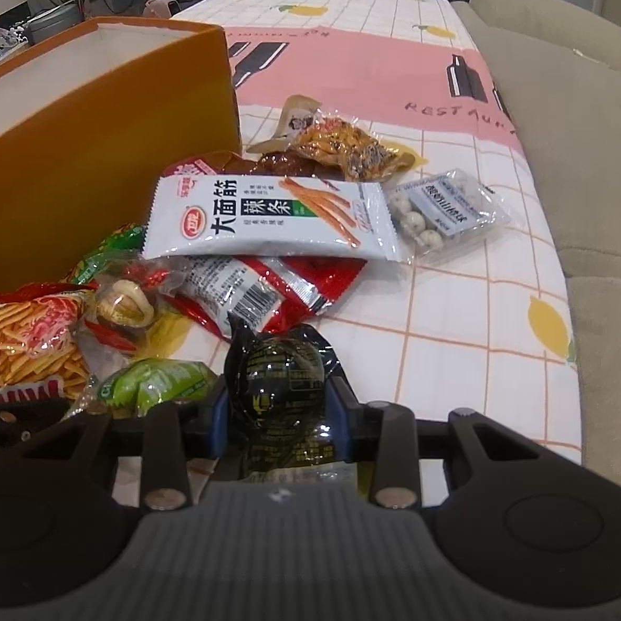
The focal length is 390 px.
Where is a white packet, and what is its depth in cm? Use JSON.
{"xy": [198, 214], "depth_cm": 21.0}
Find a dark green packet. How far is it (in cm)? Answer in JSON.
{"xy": [277, 375], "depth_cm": 13.7}
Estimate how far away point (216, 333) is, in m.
0.214
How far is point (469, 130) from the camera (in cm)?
32.5
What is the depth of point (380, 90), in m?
0.379
